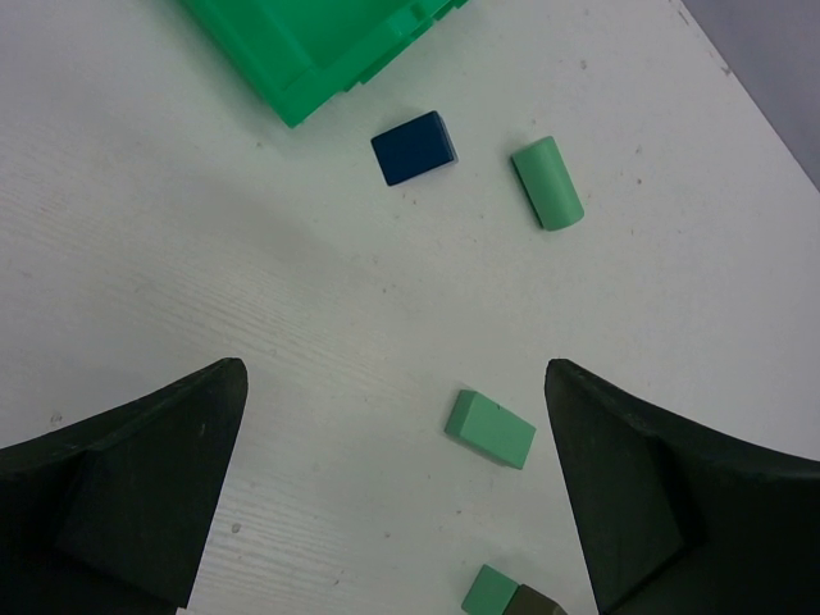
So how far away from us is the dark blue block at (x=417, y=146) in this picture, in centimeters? 28.3 centimeters.
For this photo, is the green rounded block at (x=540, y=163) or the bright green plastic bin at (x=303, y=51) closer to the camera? The bright green plastic bin.
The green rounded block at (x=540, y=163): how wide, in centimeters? 3.0 centimeters.
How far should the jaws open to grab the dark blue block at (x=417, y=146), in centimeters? 2.8 centimeters.
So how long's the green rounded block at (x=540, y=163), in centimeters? 5.9 centimeters.
